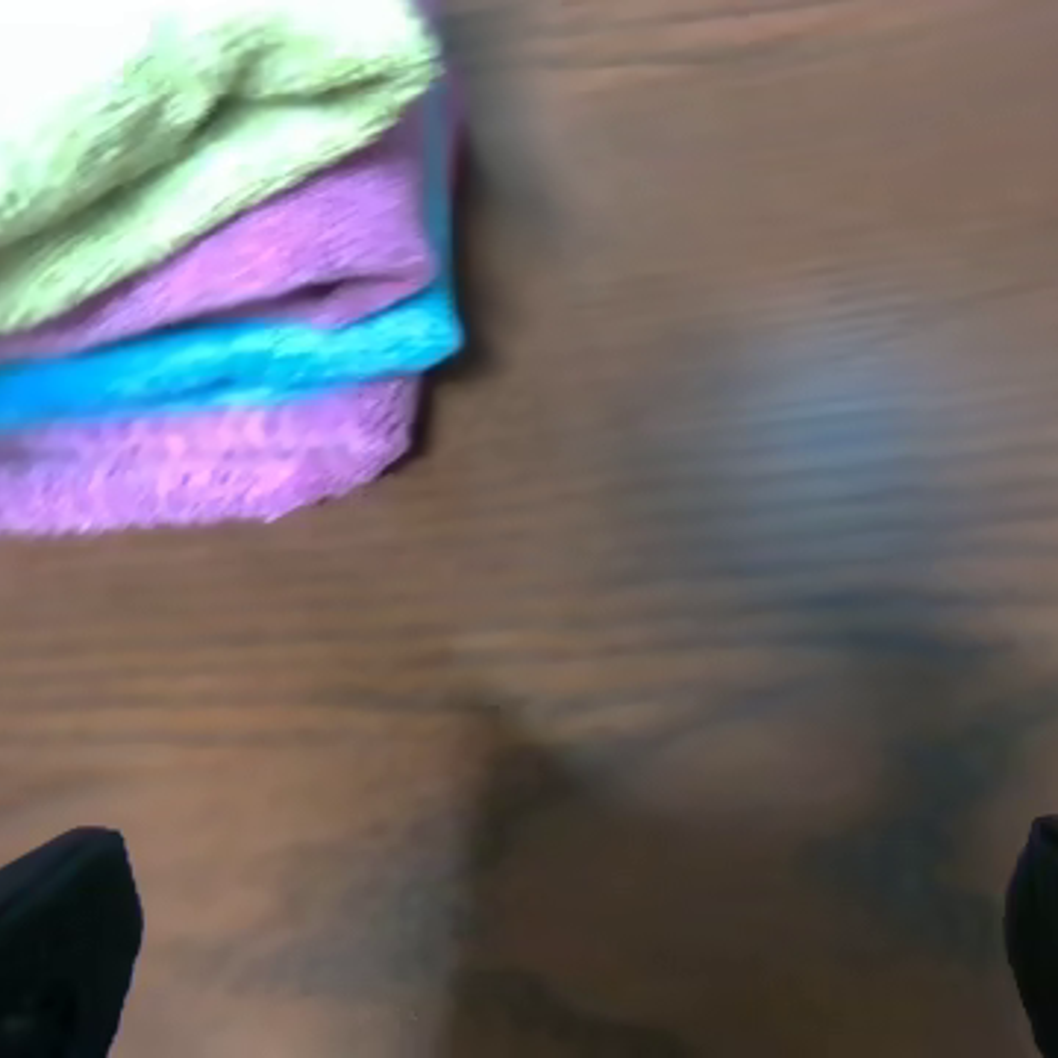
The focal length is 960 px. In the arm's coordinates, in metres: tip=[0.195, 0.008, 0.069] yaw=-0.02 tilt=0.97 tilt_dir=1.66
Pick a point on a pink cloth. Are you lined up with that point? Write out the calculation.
Pink cloth: at (136, 456)
Spot straight below the gripper: (619, 949)
Offset right in the image ≈ -0.108 m
Offset up in the image ≈ 0.104 m
Image right, in the arm's axes = (cos(yaw), sin(yaw)) = (cos(-0.02), sin(-0.02)) = (1.000, -0.020)
Image up, in the arm's axes = (-sin(yaw), cos(yaw)) = (0.020, 1.000)
Move = offset right × image right + offset up × image up = -0.108 × (1.000, -0.020) + 0.104 × (0.020, 1.000) = (-0.106, 0.106) m
Goal = tip + move = (0.195, 0.008) + (-0.106, 0.106) = (0.089, 0.114) m
Distance to move = √((-0.106)² + 0.106²) = 0.150 m
Lined up (within 0.02 m)? 0.150 ≥ 0.02, so no
